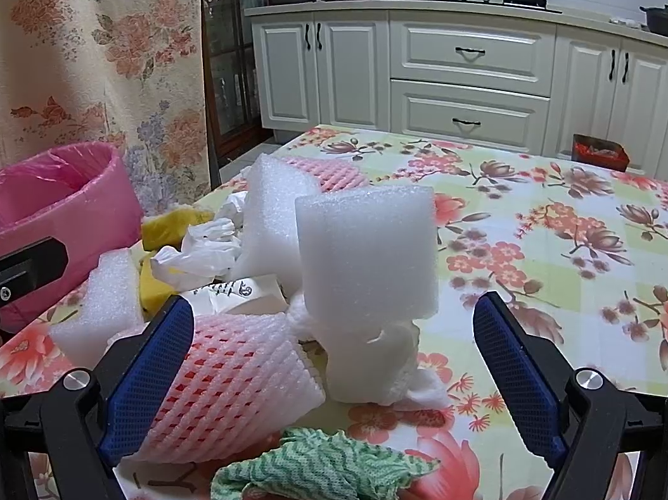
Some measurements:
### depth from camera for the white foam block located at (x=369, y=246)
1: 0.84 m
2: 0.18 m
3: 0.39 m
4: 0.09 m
2

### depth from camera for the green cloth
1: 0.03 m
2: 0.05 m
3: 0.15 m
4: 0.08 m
3

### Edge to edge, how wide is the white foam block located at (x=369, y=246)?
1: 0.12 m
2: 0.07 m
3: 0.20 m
2

